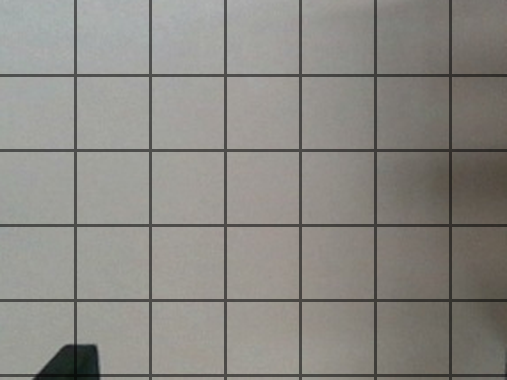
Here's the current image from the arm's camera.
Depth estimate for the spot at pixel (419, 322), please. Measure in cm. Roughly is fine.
I'd estimate 61 centimetres.
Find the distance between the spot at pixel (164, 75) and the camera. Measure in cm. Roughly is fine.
Around 59 centimetres.
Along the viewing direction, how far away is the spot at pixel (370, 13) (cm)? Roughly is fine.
Its depth is about 55 centimetres.
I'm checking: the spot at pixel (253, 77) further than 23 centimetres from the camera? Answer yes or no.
yes
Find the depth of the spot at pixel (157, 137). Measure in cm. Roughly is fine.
Close to 60 centimetres.
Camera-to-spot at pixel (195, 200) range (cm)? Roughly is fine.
It's about 61 centimetres away.
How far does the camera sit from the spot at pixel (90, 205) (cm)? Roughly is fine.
The spot at pixel (90, 205) sits about 62 centimetres away.
